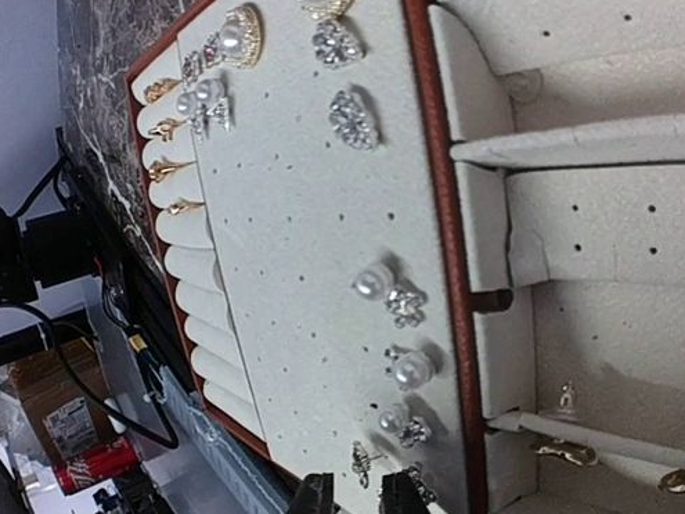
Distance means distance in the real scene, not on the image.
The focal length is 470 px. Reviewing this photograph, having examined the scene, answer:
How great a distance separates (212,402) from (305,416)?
3.52 inches

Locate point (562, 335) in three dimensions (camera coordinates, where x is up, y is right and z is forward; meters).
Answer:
(-0.015, 0.041, 0.081)

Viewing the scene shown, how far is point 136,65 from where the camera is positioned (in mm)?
161

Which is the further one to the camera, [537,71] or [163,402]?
[163,402]

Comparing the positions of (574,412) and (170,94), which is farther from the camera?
(170,94)

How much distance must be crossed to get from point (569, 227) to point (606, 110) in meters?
0.02

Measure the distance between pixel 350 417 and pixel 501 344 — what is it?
46 mm

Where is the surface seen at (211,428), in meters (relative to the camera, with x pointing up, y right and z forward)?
(-0.107, -0.082, 0.276)

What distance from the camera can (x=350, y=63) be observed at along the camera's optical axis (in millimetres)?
78

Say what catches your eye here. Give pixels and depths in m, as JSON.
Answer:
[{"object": "flat tray", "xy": [300, 225], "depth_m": 0.104}, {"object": "small silvery earring", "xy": [366, 463], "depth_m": 0.103}]

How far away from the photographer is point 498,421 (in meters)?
0.08

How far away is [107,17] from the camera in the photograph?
0.828 ft

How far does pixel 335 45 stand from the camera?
78 mm

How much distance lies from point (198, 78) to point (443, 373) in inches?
3.96

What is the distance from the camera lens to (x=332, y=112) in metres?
0.08

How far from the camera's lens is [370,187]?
84mm

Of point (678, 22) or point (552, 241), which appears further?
point (552, 241)

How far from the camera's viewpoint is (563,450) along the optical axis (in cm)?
7.4
